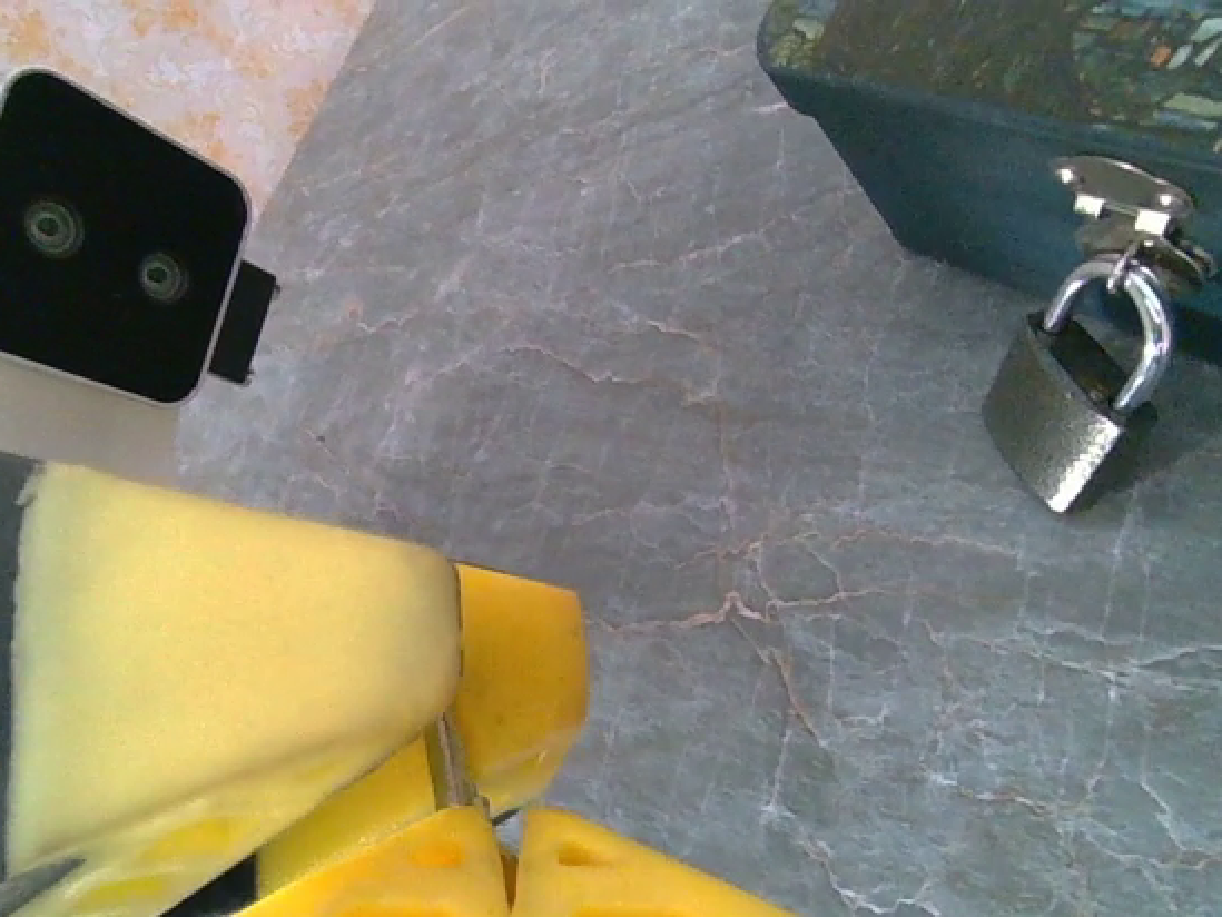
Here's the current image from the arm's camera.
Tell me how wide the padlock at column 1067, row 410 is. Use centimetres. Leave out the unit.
3.0
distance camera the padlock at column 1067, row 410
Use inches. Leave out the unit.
6.5
